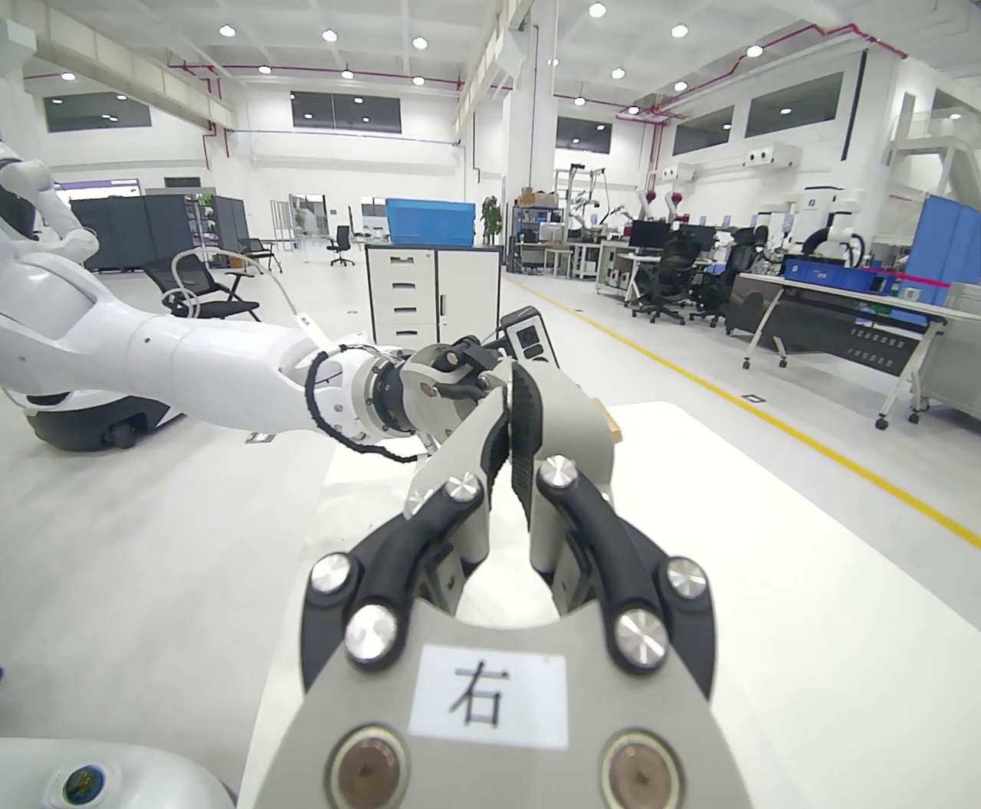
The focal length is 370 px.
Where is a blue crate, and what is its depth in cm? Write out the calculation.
Position in the image: (434, 223)
Edges: (388, 221), (473, 225)
Span in the image = sqrt((473 - 388)**2 + (225 - 221)**2) = 85 px
True span ~ 46.9 cm
Distance from the camera = focal length * true span / span in the image = 370 * 46.9 / 85 = 204.2 cm
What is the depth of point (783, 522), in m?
0.413
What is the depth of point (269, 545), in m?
1.230
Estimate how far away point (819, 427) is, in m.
2.011
